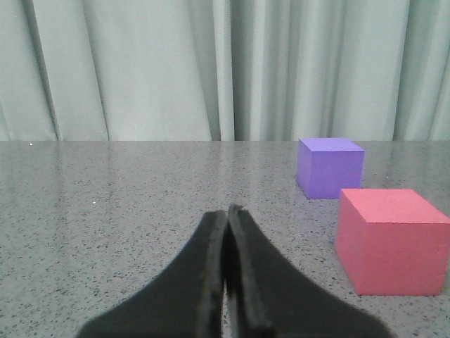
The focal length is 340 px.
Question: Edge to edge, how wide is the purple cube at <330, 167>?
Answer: 7.8 centimetres.

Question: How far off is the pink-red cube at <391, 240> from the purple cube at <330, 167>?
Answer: 16.6 centimetres.

